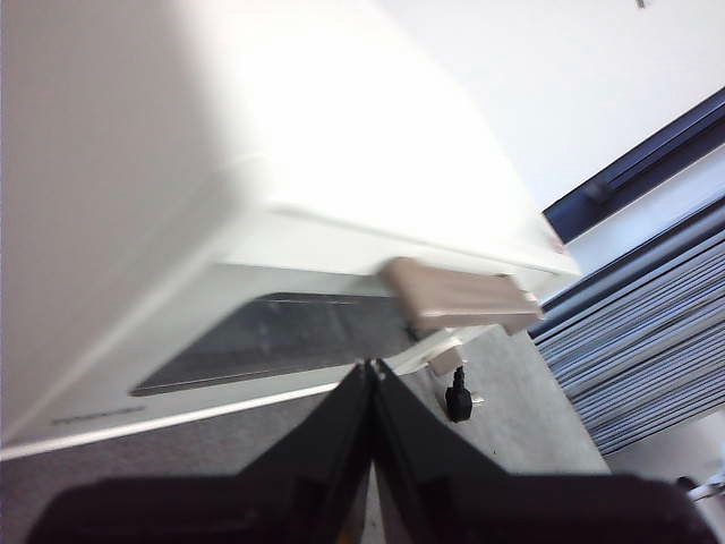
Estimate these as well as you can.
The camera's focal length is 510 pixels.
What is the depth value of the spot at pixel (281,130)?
Approx. 15.5 cm

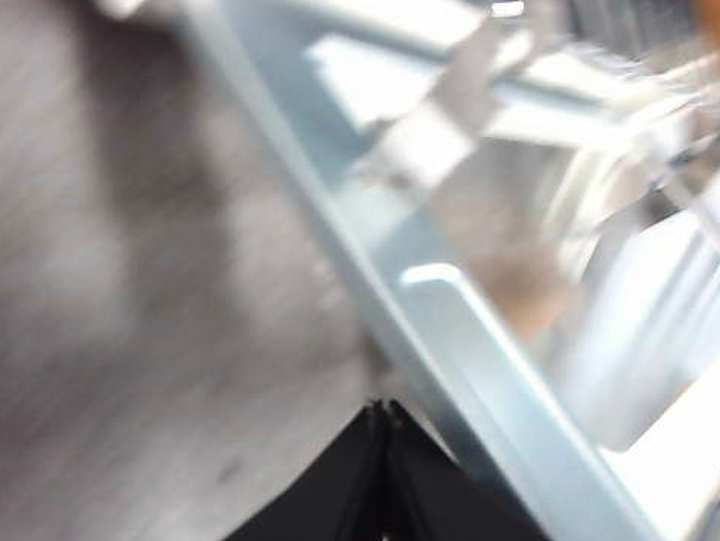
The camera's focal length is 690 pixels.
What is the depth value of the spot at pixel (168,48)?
Approx. 20.8 cm

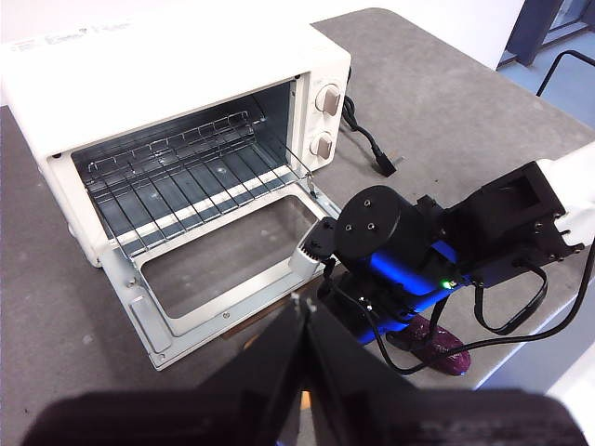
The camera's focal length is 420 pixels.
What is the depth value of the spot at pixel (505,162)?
Approx. 72.1 cm

